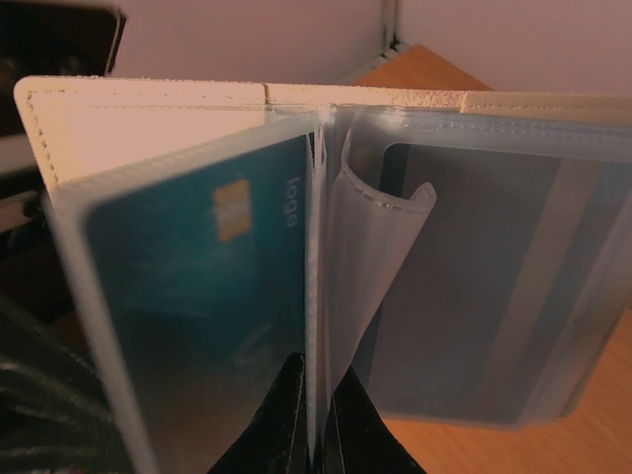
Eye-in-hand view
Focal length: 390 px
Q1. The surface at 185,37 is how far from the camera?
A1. 561 millimetres.

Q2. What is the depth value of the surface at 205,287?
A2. 91 millimetres.

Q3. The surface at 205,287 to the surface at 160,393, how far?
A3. 27 millimetres.

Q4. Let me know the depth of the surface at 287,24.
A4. 647 millimetres.

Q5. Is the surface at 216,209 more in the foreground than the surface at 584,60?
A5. Yes.

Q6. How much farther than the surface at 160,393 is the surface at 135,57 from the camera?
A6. 450 millimetres.

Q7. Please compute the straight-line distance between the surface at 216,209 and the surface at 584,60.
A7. 627 millimetres.

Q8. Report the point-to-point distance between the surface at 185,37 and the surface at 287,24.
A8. 180 millimetres.

